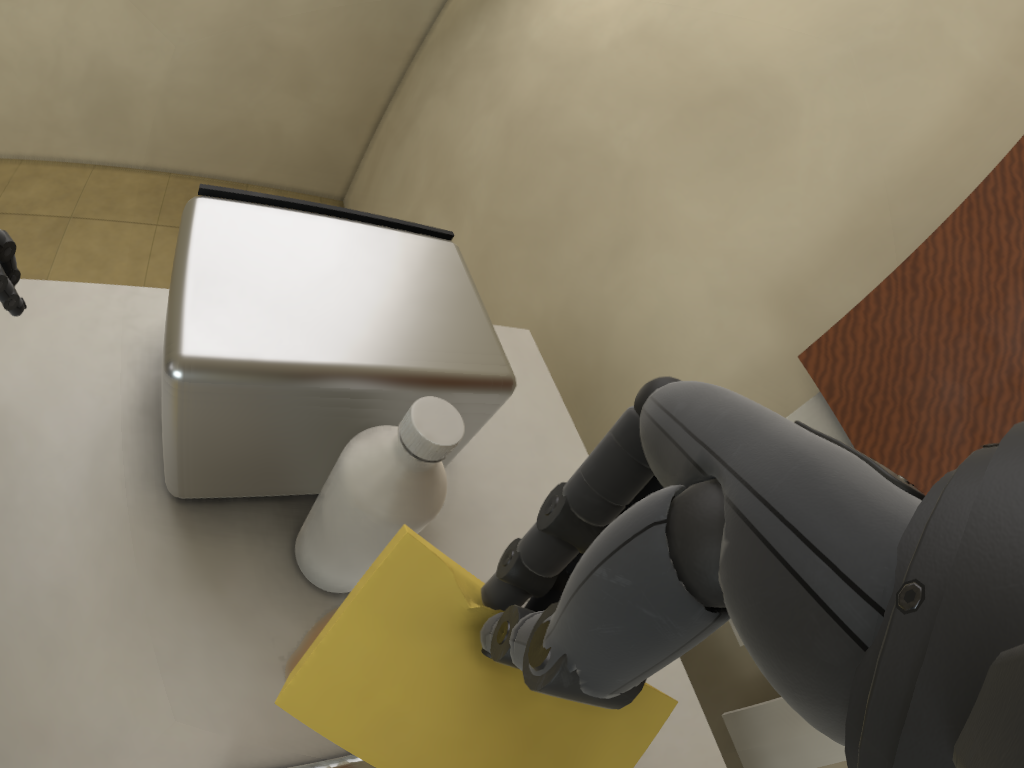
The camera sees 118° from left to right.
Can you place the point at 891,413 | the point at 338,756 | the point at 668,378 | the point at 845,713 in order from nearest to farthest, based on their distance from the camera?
the point at 845,713
the point at 668,378
the point at 338,756
the point at 891,413

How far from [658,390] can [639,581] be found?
2.30 inches

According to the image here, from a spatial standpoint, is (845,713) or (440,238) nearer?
(845,713)

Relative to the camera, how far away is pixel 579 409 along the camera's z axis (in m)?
1.009

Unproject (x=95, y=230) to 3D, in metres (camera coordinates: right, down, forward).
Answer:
(-1.562, -0.576, 1.347)

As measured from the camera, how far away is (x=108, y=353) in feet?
1.206

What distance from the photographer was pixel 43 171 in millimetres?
1299

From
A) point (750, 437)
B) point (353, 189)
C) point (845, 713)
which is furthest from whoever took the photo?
point (353, 189)

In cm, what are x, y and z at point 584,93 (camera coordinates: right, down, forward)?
(16.8, -67.4, 101.4)

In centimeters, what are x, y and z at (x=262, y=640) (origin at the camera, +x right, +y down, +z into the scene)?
(-19.3, 19.8, 31.6)

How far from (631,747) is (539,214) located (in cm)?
111.2

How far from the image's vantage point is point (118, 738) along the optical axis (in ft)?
0.669

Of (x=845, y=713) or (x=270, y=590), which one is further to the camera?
(x=270, y=590)

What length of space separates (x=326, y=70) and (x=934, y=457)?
2.248 metres

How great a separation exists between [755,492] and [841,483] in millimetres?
14

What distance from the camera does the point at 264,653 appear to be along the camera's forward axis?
1.020 feet

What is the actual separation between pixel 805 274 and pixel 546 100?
80.6 cm

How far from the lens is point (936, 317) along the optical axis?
408 mm

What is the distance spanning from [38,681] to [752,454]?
1.427ft

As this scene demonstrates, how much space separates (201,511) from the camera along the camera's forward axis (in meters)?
0.349

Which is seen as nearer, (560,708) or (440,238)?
(560,708)

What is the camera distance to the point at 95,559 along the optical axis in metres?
0.270

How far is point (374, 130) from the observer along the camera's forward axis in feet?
6.627
